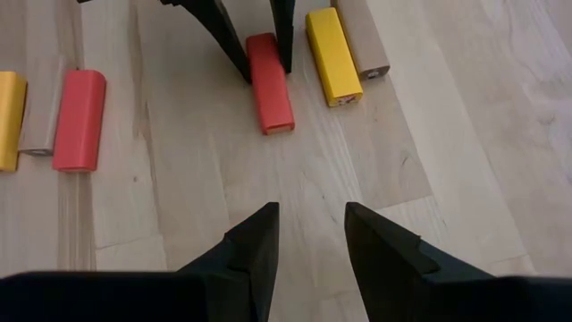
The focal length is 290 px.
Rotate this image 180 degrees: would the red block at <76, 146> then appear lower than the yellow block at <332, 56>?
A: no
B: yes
A: no
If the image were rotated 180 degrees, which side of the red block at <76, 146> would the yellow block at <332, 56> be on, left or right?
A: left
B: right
A: left
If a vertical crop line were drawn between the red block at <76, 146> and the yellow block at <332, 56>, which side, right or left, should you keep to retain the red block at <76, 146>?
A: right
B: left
B: left
